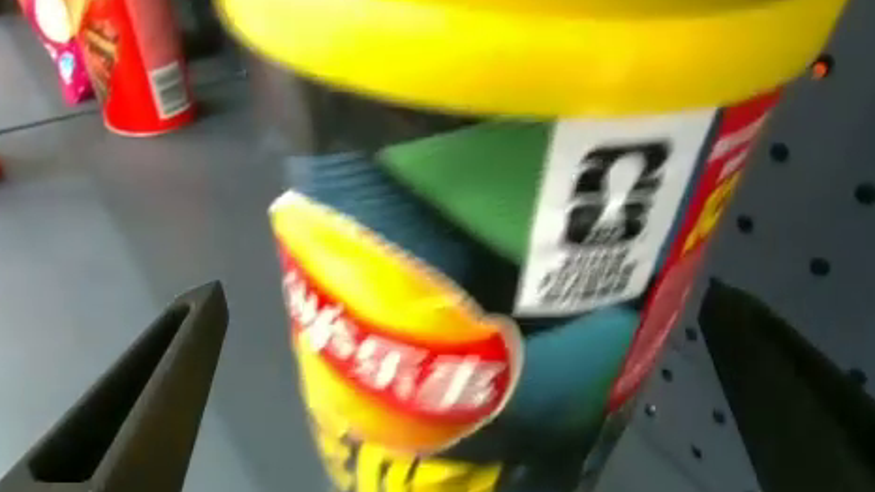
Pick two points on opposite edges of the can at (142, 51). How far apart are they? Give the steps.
Real size ≈ 6.1 cm
Endpoints: (87, 67), (179, 41)
Apparent size = √((179 − 87)² + (67 − 41)²) = 96 px
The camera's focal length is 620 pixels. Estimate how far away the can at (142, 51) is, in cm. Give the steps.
Depth = focal length × real size / apparent size = 620 × 6.1 / 96 = 39.4 cm
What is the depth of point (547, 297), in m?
0.072
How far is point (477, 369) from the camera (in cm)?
8.1
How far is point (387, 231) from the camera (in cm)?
6.8
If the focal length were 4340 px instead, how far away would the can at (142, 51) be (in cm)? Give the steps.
Depth = focal length × real size / apparent size = 4340 × 6.1 / 96 = 275.8 cm
